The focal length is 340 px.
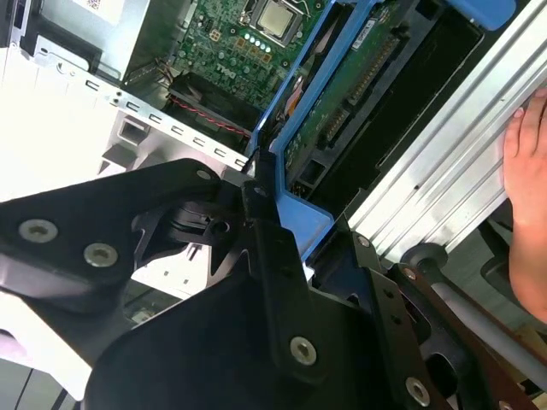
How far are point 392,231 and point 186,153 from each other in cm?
36.5

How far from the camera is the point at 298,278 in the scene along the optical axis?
0.083 m

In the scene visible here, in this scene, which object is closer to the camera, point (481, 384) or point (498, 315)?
point (481, 384)

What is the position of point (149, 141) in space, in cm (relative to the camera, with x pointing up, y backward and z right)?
(9.0, -49.8, -18.0)

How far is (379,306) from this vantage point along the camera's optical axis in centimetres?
9.1

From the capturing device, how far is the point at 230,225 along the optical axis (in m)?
0.114

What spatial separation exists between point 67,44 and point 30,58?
35 millimetres

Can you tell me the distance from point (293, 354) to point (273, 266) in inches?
0.90

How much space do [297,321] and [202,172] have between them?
6.1 cm

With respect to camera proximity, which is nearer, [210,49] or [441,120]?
[210,49]

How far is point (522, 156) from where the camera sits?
0.474 m

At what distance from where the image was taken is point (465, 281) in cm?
183.2

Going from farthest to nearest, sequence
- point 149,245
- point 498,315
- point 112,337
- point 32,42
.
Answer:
point 498,315 > point 32,42 > point 149,245 > point 112,337

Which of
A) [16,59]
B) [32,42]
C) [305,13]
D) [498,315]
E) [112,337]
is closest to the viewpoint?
[112,337]

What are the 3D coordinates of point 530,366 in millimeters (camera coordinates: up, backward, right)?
(-236, -482, 371)

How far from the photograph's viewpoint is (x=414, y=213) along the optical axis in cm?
56.3

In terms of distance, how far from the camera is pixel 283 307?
2.88 inches

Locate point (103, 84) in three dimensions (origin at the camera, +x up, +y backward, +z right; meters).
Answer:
(0.104, -0.298, -0.149)

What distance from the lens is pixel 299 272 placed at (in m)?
0.085

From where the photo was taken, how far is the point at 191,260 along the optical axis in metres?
0.579

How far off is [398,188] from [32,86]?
55.8cm

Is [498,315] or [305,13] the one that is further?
[498,315]

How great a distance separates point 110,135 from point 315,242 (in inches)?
18.07
